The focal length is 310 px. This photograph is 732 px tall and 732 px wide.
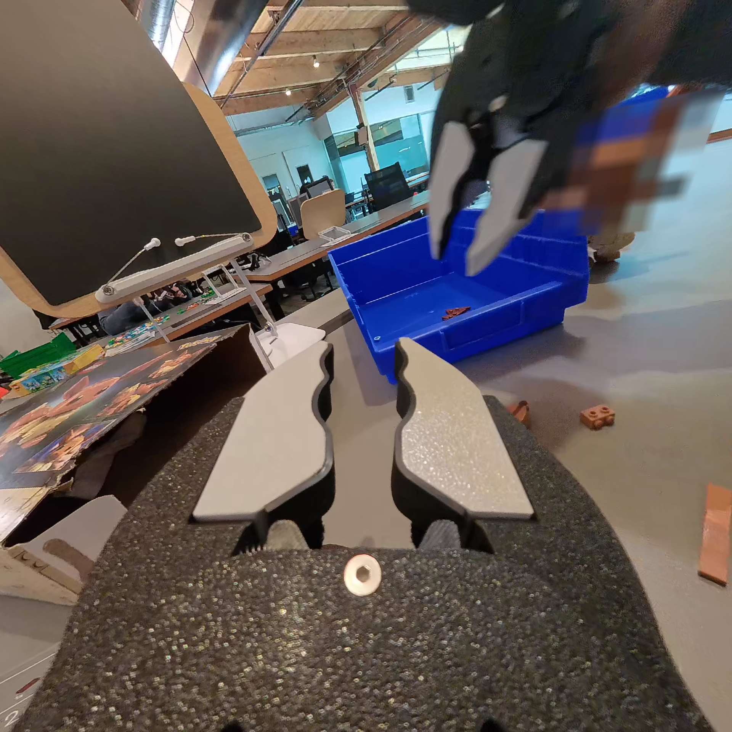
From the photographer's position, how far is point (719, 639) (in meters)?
0.112

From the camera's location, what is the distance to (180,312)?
5.951ft

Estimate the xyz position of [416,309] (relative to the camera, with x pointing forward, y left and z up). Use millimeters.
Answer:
(448, -74, 83)

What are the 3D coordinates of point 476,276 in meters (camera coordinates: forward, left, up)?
(0.459, -0.165, 0.133)

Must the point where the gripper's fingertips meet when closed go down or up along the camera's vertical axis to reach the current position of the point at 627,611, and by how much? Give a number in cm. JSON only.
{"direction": "down", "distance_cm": 4.8}

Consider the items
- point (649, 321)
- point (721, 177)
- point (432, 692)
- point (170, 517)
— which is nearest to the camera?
point (432, 692)

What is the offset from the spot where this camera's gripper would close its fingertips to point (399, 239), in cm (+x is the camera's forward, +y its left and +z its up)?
(36.2, -5.6, 19.8)

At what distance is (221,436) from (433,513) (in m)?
0.056

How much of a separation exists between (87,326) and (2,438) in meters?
4.067

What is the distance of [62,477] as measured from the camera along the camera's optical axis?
196 millimetres

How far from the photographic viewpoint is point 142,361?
1.214 ft

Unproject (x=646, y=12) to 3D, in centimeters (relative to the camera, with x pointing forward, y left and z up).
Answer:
(16.2, -14.8, 18.7)

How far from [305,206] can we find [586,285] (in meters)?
1.848

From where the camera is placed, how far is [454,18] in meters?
0.121

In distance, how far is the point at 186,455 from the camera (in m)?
0.075

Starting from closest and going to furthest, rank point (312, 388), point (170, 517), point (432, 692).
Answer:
point (432, 692)
point (170, 517)
point (312, 388)

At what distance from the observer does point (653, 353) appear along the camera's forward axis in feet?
0.782

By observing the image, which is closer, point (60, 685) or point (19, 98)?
point (60, 685)

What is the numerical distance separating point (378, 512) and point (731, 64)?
1.087 ft

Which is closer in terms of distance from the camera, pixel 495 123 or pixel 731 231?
pixel 495 123

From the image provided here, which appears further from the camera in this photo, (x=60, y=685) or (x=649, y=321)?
(x=649, y=321)

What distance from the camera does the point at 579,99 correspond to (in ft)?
0.519

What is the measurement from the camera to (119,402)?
0.895 ft

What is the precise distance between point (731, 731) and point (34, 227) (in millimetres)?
619

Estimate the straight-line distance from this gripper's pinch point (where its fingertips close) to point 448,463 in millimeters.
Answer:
81

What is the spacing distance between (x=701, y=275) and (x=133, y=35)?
2.442 ft

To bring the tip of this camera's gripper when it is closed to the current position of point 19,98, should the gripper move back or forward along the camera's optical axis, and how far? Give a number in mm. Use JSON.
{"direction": "forward", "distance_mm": 207}
